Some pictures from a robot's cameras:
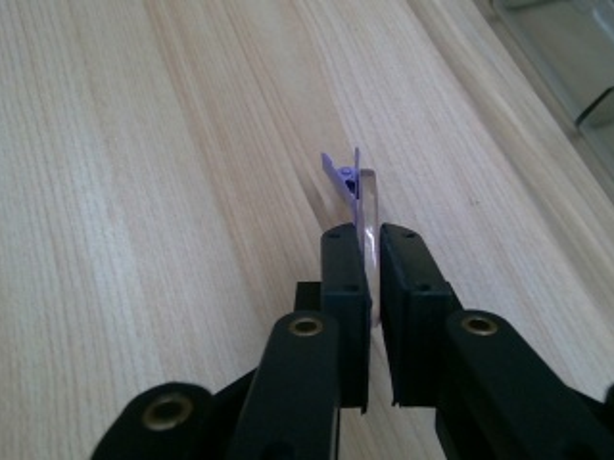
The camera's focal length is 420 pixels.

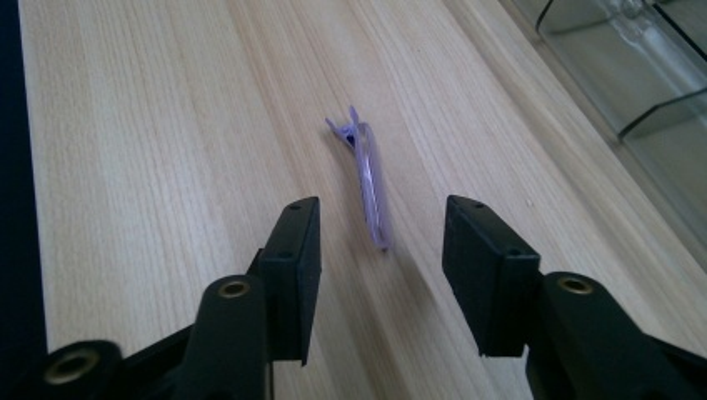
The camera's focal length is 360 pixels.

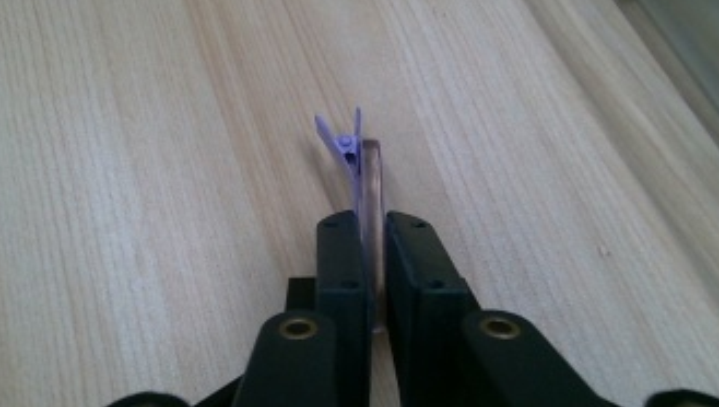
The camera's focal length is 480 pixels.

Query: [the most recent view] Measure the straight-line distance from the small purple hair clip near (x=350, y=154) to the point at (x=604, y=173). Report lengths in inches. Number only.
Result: 3
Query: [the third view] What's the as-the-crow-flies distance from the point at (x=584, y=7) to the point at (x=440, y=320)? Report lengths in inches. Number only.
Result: 5
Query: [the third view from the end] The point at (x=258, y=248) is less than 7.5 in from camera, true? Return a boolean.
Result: true
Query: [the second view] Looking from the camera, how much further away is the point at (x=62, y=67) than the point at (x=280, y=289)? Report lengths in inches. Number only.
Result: 3
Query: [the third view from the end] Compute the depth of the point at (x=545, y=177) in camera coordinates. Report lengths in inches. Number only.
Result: 5
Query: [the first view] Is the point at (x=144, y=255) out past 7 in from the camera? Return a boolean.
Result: false
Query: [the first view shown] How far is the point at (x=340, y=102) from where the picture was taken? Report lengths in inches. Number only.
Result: 6
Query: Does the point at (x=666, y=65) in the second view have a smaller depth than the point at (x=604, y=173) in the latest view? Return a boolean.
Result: false
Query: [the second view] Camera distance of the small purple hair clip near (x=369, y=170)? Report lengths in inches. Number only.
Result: 5
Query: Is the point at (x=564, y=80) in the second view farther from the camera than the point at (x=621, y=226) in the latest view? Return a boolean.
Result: true
